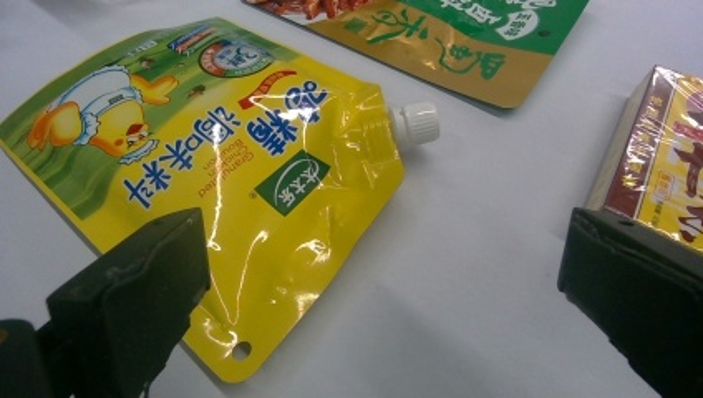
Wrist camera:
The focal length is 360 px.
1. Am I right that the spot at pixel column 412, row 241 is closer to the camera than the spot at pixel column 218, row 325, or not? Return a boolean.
False
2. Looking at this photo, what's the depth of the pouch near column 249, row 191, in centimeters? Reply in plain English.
The distance between the camera and the pouch near column 249, row 191 comes out to 15.6 cm.
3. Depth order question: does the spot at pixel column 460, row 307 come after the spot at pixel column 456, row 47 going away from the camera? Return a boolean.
False
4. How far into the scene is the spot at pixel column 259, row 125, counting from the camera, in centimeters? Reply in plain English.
The range from the camera to the spot at pixel column 259, row 125 is 17.3 cm.
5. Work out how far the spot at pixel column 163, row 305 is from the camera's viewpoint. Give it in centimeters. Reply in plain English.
From the look of it, the spot at pixel column 163, row 305 is 6.9 cm from the camera.
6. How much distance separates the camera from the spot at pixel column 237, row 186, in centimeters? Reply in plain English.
The spot at pixel column 237, row 186 sits 15.6 cm from the camera.
